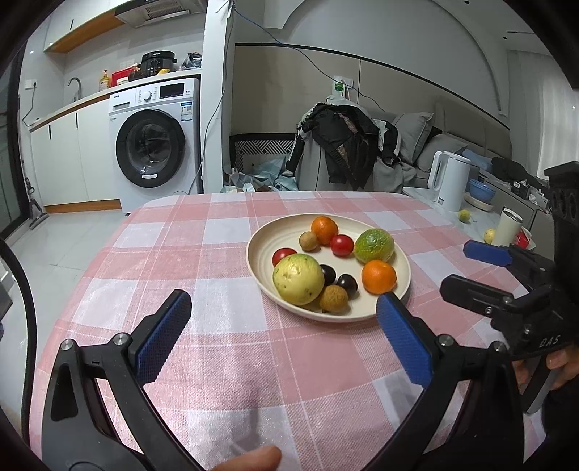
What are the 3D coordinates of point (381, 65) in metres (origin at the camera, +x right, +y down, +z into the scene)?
(1.124, -1.854, 1.858)

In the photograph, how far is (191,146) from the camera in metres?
1.309

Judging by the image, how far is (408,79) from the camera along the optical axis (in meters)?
1.918

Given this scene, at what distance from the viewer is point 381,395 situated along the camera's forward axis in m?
0.148

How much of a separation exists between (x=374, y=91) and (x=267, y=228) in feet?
8.222

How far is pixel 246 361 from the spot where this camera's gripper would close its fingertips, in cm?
11.3

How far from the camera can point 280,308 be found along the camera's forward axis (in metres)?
0.248

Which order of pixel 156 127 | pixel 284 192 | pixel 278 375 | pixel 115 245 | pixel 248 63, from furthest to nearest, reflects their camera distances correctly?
pixel 248 63 > pixel 156 127 > pixel 284 192 > pixel 115 245 > pixel 278 375

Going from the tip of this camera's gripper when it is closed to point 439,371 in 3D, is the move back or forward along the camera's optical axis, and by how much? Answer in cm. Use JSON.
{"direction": "back", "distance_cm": 8.4}

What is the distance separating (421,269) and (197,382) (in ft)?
1.151

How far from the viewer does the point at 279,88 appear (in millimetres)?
2011

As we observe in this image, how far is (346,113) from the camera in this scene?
1.325 m

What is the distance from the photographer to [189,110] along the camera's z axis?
3.883 ft

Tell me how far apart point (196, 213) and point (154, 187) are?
3.883 feet

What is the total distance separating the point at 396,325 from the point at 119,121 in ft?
5.332

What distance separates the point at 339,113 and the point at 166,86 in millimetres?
1149

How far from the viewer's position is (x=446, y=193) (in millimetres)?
841

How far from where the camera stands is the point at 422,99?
6.668ft

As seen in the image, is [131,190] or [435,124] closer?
[131,190]

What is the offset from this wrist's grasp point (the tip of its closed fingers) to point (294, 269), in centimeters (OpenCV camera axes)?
(1.1, 0.8, 9.6)

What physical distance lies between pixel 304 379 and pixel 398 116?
223.9 cm

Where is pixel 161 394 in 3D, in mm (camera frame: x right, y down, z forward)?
(-109, 150, 135)

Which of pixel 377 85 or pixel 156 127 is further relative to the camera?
pixel 377 85

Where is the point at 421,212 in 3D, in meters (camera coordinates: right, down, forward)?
(0.377, -0.043, 0.526)

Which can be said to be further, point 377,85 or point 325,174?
point 377,85

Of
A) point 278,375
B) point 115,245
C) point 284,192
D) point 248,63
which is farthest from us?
point 248,63

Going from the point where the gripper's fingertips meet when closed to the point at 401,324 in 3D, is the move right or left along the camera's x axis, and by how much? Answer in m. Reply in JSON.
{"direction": "right", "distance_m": 0.050}
